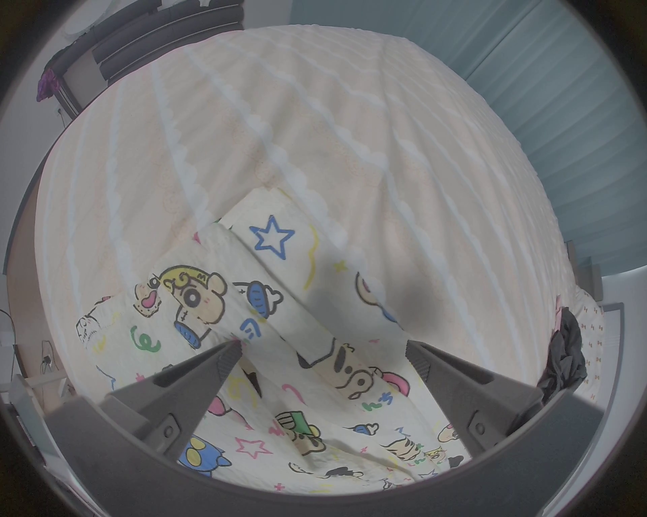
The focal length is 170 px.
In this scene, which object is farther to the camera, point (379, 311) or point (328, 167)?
point (328, 167)

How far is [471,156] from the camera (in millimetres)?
212

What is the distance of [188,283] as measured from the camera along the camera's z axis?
79 mm

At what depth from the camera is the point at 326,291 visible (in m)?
0.099

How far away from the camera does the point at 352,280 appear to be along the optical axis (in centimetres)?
10.4

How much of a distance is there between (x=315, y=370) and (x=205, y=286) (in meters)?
0.074

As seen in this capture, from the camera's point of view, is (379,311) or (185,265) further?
(379,311)

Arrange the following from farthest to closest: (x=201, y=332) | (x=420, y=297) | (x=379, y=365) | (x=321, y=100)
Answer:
1. (x=321, y=100)
2. (x=420, y=297)
3. (x=379, y=365)
4. (x=201, y=332)

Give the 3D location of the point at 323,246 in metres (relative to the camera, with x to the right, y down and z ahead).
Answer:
(0.000, -0.007, 0.107)

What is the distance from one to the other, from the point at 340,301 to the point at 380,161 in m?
0.139

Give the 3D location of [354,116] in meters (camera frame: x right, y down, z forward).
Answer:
(0.035, -0.160, 0.163)

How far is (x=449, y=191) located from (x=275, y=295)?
224mm

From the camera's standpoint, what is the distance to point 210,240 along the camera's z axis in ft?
0.294

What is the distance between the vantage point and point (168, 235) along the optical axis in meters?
0.104

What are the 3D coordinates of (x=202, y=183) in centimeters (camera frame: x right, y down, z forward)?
(-9.6, -6.0, 11.6)

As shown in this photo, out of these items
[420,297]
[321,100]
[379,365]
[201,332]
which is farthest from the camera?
[321,100]

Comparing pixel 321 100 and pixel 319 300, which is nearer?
pixel 319 300

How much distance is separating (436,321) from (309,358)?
4.85 inches

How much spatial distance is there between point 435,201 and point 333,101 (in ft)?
0.548

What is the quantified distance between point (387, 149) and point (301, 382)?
213mm

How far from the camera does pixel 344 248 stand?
0.128 metres

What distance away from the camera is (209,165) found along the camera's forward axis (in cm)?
12.0

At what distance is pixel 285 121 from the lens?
145 millimetres
